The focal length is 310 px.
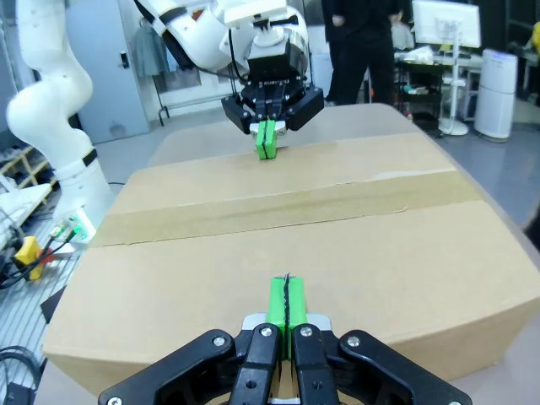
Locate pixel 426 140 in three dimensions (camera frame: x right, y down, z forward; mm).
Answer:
(176, -79, 309)

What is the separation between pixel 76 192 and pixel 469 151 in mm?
2850

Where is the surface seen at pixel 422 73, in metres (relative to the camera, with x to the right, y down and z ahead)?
(1.391, -1.258, 2.377)

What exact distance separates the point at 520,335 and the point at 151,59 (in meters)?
4.102

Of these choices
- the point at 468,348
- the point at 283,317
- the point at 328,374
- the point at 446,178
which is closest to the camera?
the point at 328,374

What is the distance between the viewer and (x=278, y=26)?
33.7 cm

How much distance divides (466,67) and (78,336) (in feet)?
11.607

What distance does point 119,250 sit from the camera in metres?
0.224

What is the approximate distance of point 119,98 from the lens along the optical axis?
342.0cm

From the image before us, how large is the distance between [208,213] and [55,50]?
53.3 centimetres

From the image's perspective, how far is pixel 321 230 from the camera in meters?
0.212

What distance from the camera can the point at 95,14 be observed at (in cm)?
273.5

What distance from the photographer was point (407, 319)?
14.4 centimetres

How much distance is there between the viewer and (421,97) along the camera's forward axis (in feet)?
7.720

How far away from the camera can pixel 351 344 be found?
0.313 feet

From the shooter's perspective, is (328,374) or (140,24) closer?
(328,374)

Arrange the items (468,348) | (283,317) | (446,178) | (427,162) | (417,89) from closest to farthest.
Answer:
(283,317) → (468,348) → (446,178) → (427,162) → (417,89)

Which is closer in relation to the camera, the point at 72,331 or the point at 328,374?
the point at 328,374

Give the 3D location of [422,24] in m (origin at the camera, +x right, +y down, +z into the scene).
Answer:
(1.407, -1.735, 2.219)

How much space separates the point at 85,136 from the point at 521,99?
18.558ft

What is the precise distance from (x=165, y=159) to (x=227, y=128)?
17.6cm

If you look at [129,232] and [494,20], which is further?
[494,20]

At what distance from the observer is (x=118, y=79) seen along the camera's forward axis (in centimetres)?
327.3
